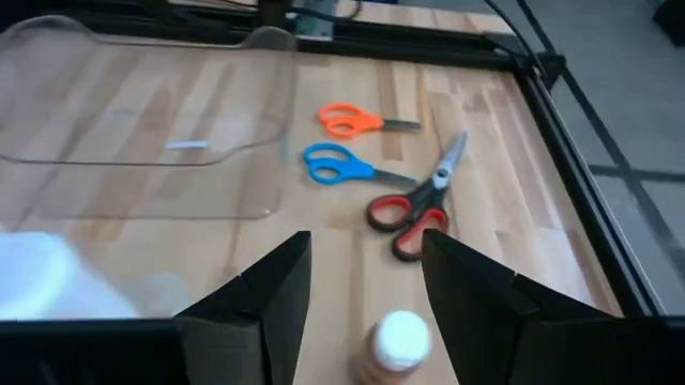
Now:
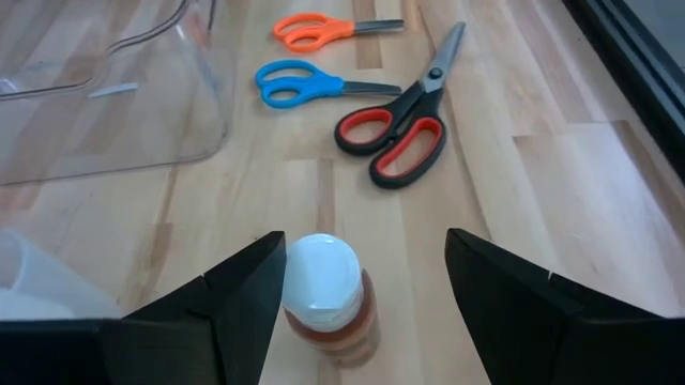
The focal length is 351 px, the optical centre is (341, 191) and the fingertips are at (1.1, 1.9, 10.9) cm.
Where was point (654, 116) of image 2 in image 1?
[593, 229]
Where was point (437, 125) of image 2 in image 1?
[442, 216]
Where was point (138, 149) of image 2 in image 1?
[208, 203]
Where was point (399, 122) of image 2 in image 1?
[415, 209]
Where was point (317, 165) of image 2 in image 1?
[351, 235]
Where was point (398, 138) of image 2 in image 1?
[414, 222]
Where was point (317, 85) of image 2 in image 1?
[353, 169]
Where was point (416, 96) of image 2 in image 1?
[428, 190]
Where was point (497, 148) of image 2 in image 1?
[484, 238]
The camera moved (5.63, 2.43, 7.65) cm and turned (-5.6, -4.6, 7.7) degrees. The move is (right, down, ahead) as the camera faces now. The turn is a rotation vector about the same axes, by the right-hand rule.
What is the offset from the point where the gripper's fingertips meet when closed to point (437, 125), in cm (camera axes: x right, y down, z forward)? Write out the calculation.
In image 1: (442, 216)
Lens distortion: small
Without the rotation = (442, 216) rotated by (5.6, 4.6, -7.7) degrees = (473, 166)
Parallax in y = 166 - 125 = 41 px
Pixels from centre = 166 - 191 = -25 px
Depth = (focal length * move down - pixels from centre * move ahead) / parallax = (351 * 2.43 - (-25) * 7.65) / 41 = (852.93 - (-191.25)) / 41 = 1044.18 / 41 = 25.5 cm
Right of the camera = (x - centre x) * depth / focal length = (437 - 341) * 25.5 / 351 = 7.0 cm
Down from the camera = (y - centre y) * depth / focal length = (125 - 191) * 25.5 / 351 = -4.8 cm
Offset = (right, down, depth) - fingertips = (7.0, -4.8, 25.5) - (1.1, 1.9, 10.9) = (5.9, -6.7, 14.6) cm
Between the fingers? no
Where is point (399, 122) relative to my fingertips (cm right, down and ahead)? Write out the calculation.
In image 1: (415, 209)
Lens distortion: small
Without the rotation = (415, 209) rotated by (5.6, 4.6, -7.7) degrees = (445, 163)
Parallax in x = 445 - 399 = 46 px
Pixels from centre = 445 - 341 = 104 px
Depth = (focal length * move right - pixels from centre * move ahead) / parallax = (351 * 5.63 - 104 * 7.65) / 46 = (1976.13 - 795.6) / 46 = 1180.53 / 46 = 25.7 cm
Right of the camera = (x - centre x) * depth / focal length = (399 - 341) * 25.7 / 351 = 4.2 cm
Down from the camera = (y - centre y) * depth / focal length = (122 - 191) * 25.7 / 351 = -5.1 cm
Offset = (right, down, depth) - fingertips = (4.2, -5.1, 25.7) - (1.1, 1.9, 10.9) = (3.1, -7.0, 14.8) cm
Between the fingers? no
